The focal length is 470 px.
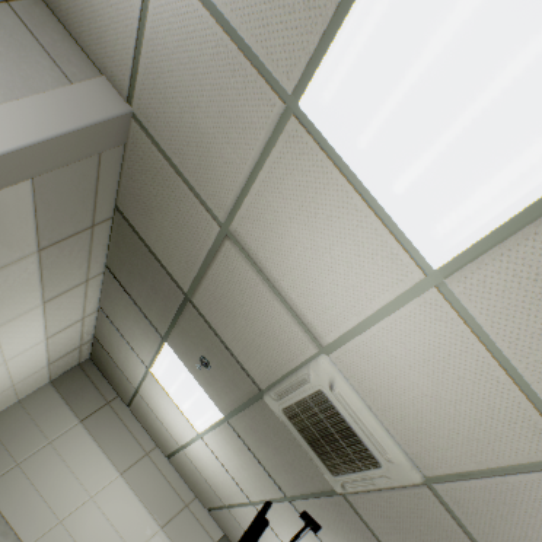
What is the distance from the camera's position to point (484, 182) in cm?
178

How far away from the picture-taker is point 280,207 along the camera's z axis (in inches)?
102

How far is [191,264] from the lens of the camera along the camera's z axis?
3526 mm

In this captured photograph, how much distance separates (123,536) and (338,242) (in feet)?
19.4

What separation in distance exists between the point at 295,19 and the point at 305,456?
299 cm

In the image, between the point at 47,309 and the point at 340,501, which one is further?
the point at 47,309

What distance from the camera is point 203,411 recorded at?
15.7ft

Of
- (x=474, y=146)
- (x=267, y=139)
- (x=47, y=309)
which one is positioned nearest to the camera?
(x=474, y=146)

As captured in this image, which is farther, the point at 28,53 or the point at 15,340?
the point at 15,340

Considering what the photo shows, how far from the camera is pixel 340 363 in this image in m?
2.80

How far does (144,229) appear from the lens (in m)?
3.80

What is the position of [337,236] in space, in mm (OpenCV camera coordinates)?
(325, -152, 2384)

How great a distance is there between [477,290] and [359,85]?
0.94 m

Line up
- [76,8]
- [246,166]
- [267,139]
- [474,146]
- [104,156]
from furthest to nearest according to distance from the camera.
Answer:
[104,156] → [76,8] → [246,166] → [267,139] → [474,146]

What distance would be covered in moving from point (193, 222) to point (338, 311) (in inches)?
48.8

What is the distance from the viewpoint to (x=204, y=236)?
3.23 m

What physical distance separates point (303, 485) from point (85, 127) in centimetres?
326

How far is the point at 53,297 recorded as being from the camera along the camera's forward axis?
15.0ft

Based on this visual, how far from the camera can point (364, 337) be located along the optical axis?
2551mm

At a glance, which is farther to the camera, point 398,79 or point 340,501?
point 340,501

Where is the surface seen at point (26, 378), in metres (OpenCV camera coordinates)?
(-3.24, 1.43, 5.91)

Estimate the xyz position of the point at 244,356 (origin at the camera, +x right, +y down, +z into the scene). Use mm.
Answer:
(-214, 685, 3605)

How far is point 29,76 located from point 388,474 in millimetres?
3329
